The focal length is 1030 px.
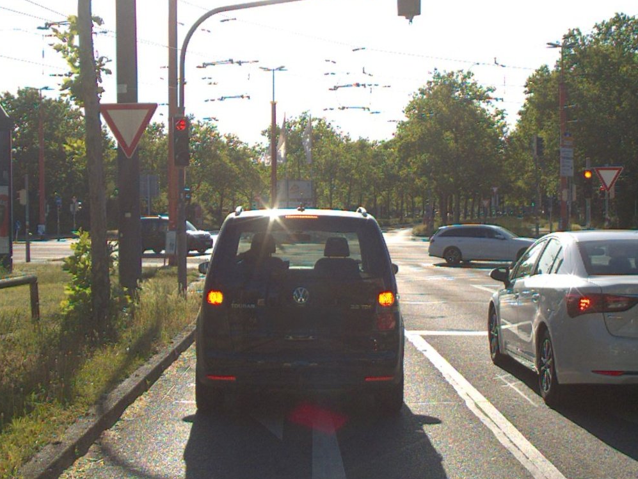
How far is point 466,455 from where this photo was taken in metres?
7.07

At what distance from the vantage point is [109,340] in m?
11.7

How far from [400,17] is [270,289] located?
10.0 m

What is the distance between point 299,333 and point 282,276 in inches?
74.3

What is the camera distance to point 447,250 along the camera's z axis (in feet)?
134

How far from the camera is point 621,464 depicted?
671 centimetres

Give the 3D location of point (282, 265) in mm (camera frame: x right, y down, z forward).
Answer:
(-344, 234, 9735)

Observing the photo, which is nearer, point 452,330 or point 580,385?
point 580,385

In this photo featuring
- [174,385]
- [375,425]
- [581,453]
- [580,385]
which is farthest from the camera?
[174,385]

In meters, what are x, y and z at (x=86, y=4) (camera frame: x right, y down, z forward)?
(-2.76, -2.66, 12.18)

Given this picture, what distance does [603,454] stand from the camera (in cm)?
720

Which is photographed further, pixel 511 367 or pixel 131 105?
pixel 131 105

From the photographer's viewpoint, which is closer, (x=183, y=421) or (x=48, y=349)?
(x=183, y=421)

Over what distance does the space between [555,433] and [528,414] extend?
2.49 ft

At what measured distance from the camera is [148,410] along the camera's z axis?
28.1 feet

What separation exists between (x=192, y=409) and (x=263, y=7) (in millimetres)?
10419

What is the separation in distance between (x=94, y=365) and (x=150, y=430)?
2.09 meters

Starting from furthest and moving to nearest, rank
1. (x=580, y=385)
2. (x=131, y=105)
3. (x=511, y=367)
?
1. (x=131, y=105)
2. (x=511, y=367)
3. (x=580, y=385)

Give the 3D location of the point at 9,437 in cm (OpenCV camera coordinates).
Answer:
(-196, 119, 656)

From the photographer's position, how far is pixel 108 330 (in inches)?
479

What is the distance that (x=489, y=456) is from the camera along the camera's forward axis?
700 cm

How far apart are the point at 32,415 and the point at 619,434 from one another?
4315 mm

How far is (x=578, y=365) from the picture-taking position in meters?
8.48
